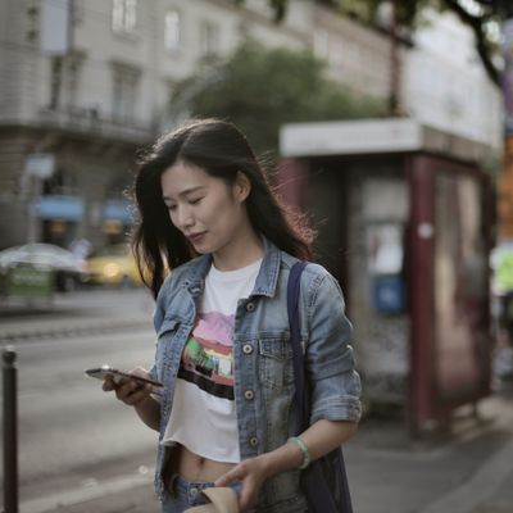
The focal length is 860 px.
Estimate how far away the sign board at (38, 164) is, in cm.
797.3
